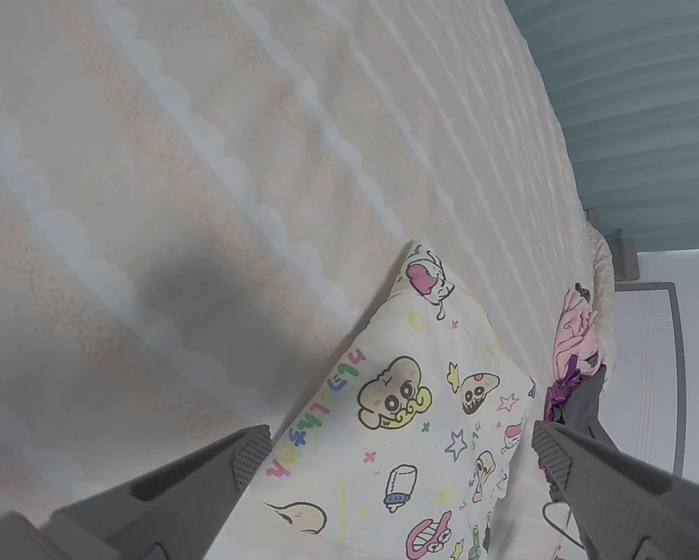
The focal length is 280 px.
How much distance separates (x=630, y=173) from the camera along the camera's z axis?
0.945m

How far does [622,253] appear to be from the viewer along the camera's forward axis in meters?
1.178

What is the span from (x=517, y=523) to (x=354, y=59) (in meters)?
0.733

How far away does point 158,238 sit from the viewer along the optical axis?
116 millimetres

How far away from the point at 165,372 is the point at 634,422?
150.7cm

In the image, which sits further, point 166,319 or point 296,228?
point 296,228

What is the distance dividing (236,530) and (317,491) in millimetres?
58

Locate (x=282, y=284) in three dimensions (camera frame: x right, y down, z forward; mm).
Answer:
(-36, 2, 152)

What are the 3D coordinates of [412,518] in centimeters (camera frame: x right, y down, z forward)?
(3.3, 14.7, 13.6)

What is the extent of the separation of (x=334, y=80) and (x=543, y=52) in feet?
4.483

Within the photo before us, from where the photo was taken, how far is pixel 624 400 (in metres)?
0.805

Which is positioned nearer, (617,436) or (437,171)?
(437,171)

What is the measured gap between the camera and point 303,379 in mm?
153

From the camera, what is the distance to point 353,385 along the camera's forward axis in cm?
13.2

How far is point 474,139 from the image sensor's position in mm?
307

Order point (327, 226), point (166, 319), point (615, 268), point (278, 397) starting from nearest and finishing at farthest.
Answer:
1. point (166, 319)
2. point (278, 397)
3. point (327, 226)
4. point (615, 268)

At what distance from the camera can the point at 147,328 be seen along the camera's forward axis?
0.361ft

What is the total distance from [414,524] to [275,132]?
250 mm

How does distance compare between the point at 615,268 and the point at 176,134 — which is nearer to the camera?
the point at 176,134

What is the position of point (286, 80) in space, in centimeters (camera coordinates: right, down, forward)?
(-4.4, -12.4, 15.6)

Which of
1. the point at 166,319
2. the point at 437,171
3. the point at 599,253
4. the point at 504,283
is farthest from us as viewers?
the point at 599,253

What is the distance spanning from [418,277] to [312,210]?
7.7 centimetres

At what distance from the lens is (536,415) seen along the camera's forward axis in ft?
1.334
